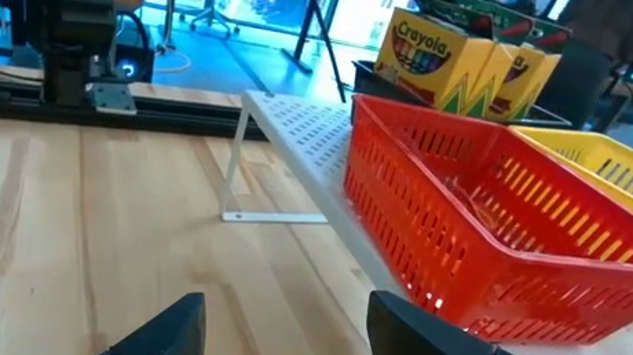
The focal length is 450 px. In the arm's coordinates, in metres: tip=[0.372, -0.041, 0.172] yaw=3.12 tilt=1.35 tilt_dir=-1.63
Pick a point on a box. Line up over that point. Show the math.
Box: pixel (445, 63)
Going straight down, the gripper lands: below the image
Offset right in the image ~ 0.109 m
Offset up in the image ~ 0.231 m
Image right, in the arm's axes = (cos(yaw), sin(yaw)) = (cos(3.12), sin(3.12)) = (-1.000, 0.022)
Image up, in the arm's axes = (-sin(yaw), cos(yaw)) = (-0.022, -1.000)
Move = offset right * image right + offset up * image up = 0.109 * (-1.000, 0.022) + 0.231 * (-0.022, -1.000) = (-0.114, -0.229) m
New position = tip + move = (0.372, -0.041) + (-0.114, -0.229) = (0.258, -0.270) m
Length of the move = sqrt((-0.114)**2 + (-0.229)**2) = 0.256 m
Lined up to begin with (within 0.02 m)? 0.256 >= 0.02, so no
